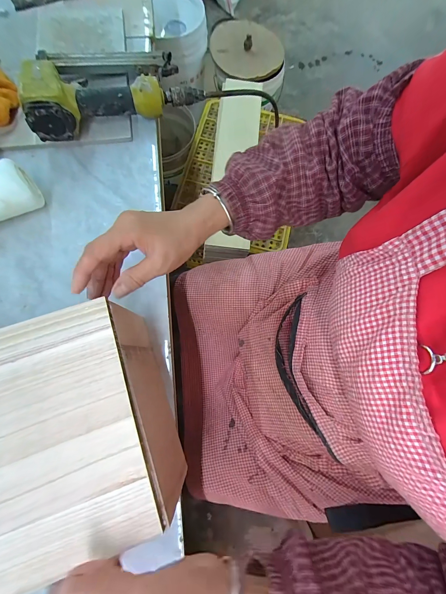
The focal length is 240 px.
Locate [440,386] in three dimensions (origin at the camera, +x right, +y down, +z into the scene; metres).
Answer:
(0.134, 0.056, 0.150)

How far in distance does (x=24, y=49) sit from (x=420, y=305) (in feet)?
2.338

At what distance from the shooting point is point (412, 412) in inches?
6.19

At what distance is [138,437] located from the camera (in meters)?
0.198

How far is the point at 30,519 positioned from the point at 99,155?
45.5 cm

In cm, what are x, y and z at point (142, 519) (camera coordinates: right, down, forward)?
(-6.1, 17.0, 18.4)

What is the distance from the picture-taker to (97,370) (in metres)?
0.208

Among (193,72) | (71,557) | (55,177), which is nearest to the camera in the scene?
(71,557)

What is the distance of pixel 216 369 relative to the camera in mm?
499

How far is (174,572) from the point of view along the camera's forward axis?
18.2cm

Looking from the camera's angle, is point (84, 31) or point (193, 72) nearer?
point (84, 31)

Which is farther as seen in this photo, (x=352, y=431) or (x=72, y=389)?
(x=352, y=431)

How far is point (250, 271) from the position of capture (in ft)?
1.487

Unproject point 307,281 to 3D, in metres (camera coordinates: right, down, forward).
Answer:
(0.128, -0.023, 0.370)

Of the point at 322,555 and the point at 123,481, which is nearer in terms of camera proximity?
the point at 123,481

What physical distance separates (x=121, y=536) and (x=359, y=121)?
0.394m

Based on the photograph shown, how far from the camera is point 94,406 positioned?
0.202 meters

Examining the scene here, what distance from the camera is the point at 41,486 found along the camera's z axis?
0.614ft

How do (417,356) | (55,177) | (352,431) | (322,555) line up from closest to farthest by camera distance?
(417,356) < (322,555) < (352,431) < (55,177)

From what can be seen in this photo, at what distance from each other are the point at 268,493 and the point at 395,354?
331mm

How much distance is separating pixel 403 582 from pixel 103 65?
73.3 centimetres

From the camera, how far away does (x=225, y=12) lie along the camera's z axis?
4.571 feet

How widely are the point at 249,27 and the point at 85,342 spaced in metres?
1.368
